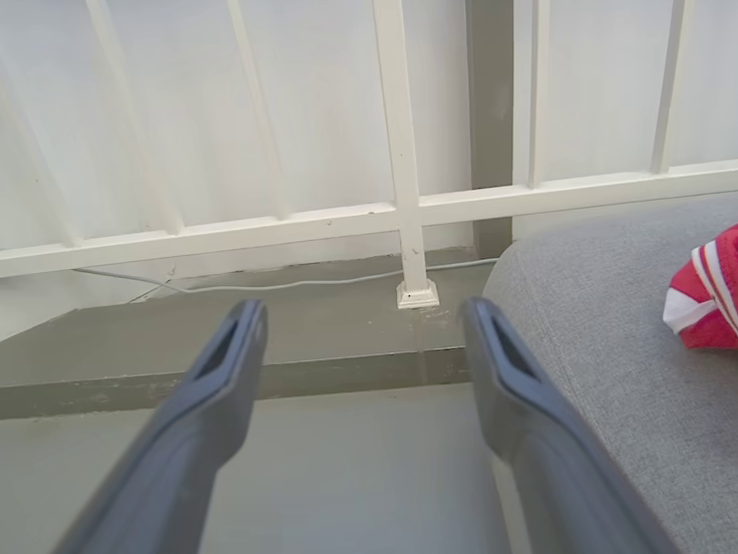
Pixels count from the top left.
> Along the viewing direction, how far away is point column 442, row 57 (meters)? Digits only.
0.914
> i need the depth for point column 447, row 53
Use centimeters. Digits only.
91.0
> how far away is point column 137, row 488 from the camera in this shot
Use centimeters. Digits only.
6.4
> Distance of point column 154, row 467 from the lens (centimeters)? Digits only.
6.7
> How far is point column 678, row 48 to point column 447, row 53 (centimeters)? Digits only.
37.8
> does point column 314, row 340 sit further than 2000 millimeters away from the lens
no
